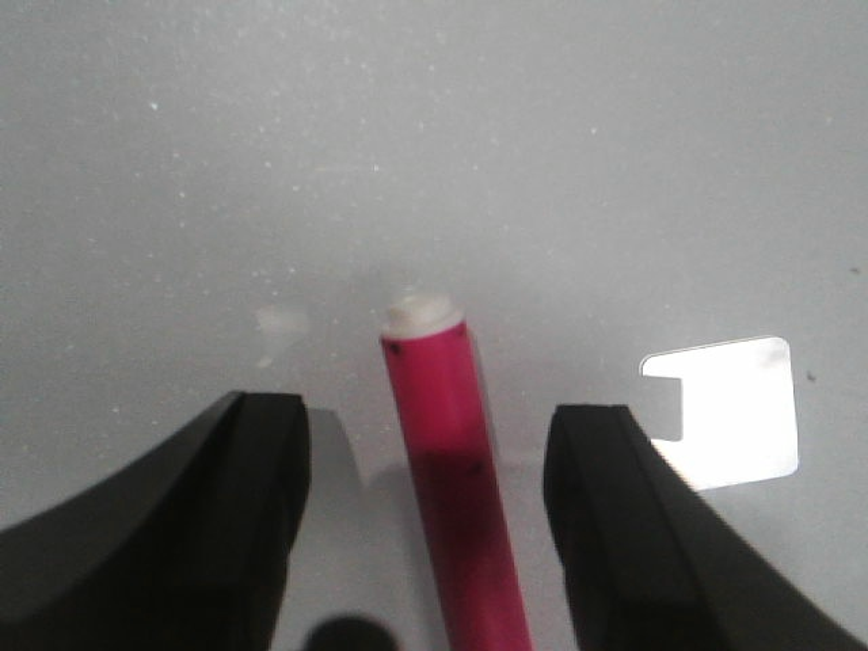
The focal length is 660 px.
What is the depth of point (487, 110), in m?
0.121
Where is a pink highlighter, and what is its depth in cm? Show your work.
Pixel: (426, 338)
Opposite edges: (415, 485), (494, 468)
Size in pixels = sqrt((494 - 415)^2 + (485 - 468)^2) = 81 px
Real size ≈ 1.4 cm
Distance = focal length * real size / size in pixels = 660 * 1.4 / 81 = 11.4 cm
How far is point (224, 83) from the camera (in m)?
0.120
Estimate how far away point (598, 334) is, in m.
0.126
